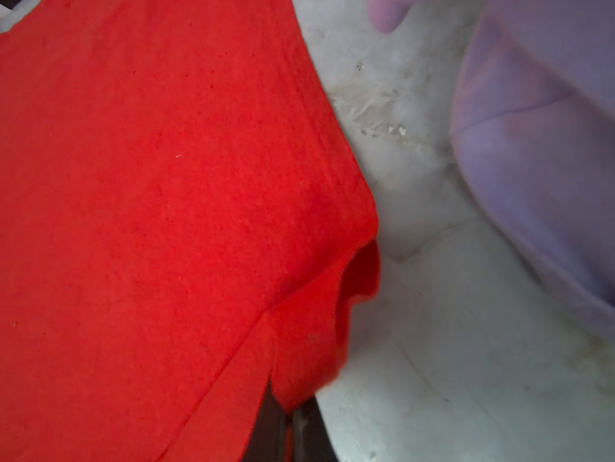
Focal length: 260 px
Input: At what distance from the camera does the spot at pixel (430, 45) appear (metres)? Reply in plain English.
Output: Its depth is about 0.142 m.
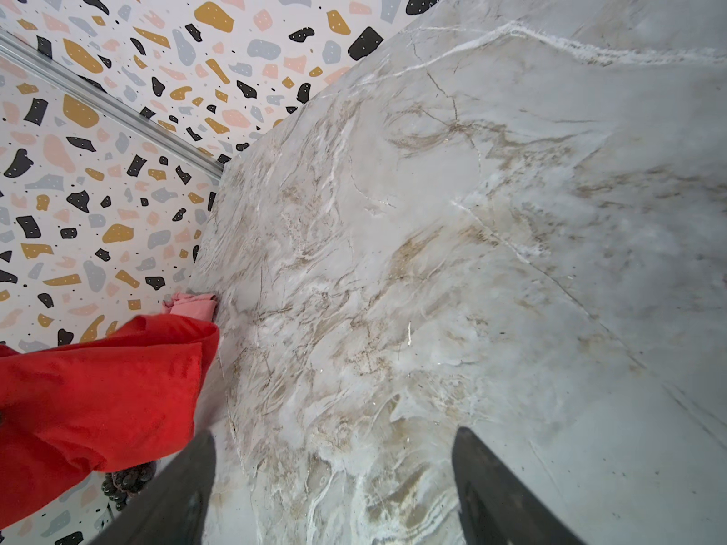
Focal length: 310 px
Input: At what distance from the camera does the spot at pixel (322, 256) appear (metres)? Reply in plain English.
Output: Its depth is about 0.380 m.
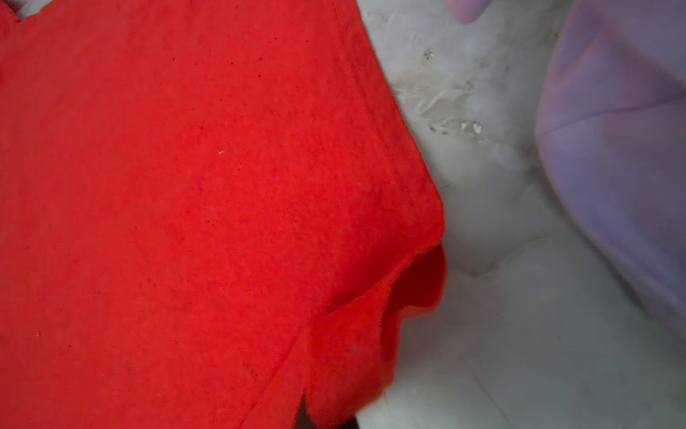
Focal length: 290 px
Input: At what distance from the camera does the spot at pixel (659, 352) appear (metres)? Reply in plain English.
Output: Its depth is about 0.105 m.
